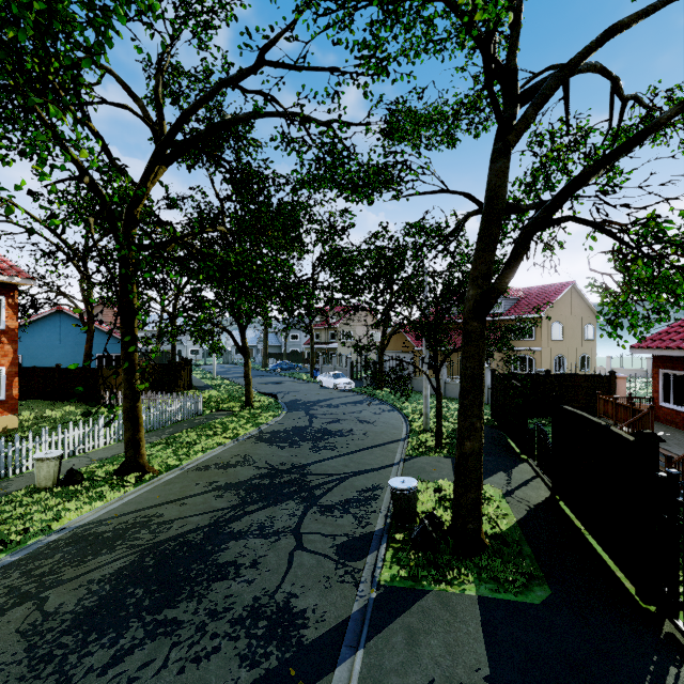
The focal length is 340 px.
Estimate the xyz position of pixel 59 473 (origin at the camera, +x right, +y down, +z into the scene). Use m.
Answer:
(-7.98, 3.72, 9.65)

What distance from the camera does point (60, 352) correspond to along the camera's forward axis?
2969cm

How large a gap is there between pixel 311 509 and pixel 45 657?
16.8 feet

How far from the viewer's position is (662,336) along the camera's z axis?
13.3m

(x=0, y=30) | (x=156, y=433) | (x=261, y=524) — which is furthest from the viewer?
(x=156, y=433)

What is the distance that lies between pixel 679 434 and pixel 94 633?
16586 millimetres

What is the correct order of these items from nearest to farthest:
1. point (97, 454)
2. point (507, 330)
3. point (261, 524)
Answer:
point (261, 524)
point (507, 330)
point (97, 454)

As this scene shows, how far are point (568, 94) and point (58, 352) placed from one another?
37.4 metres

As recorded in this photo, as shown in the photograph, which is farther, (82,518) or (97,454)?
(97,454)

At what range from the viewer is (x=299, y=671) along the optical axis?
4344 millimetres

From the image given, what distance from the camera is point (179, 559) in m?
6.55

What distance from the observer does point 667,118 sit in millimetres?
4543

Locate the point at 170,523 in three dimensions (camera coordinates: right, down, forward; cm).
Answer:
(-396, 418, 789)

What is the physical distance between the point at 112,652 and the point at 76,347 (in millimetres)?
33008

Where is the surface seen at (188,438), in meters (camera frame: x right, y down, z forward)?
(-6.42, 4.05, 14.31)

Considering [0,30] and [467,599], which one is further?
[467,599]

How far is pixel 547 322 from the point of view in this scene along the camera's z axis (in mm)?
30219

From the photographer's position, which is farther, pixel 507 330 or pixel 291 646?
pixel 507 330

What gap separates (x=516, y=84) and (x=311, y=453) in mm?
12172

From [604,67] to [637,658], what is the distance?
40.0ft

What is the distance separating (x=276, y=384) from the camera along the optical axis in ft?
111

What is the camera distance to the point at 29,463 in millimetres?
10812

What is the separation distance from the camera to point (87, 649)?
4637 millimetres
